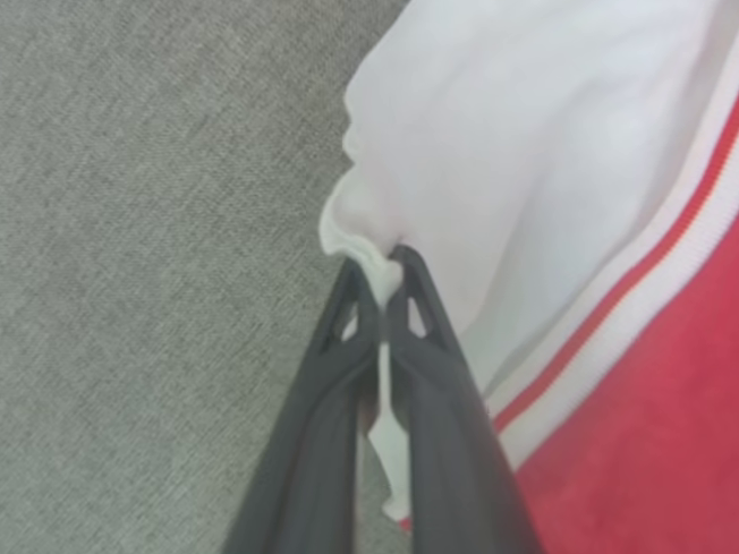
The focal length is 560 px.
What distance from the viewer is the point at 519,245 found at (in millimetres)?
132

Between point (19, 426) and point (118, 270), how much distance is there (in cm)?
5.5

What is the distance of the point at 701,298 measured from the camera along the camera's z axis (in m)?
0.126

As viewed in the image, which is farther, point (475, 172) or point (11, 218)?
point (11, 218)

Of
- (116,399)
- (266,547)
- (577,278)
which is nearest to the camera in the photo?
(266,547)

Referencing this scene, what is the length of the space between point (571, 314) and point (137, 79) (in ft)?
0.405

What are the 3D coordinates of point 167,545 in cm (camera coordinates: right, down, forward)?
(-5.4, 7.2, 15.9)

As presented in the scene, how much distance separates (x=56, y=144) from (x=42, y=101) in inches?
0.49

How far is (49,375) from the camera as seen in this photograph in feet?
0.520

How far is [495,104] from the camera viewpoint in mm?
127

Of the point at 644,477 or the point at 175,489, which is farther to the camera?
the point at 175,489

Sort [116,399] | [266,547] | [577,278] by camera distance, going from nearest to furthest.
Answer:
1. [266,547]
2. [577,278]
3. [116,399]

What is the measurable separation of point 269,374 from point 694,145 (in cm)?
11.6

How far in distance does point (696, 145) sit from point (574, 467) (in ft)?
0.267

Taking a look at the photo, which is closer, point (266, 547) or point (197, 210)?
point (266, 547)

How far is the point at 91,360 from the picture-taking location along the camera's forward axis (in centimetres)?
15.5

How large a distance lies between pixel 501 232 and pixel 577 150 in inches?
1.04

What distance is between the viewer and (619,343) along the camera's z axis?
5.07 inches

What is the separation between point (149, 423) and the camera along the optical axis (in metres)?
0.154

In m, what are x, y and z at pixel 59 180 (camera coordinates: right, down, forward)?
(-0.082, -0.026, 0.151)

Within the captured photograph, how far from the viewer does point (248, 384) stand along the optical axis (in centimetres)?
14.7

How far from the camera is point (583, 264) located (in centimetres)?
12.9

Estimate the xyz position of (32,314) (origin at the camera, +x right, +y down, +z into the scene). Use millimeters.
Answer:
(-91, 10, 157)
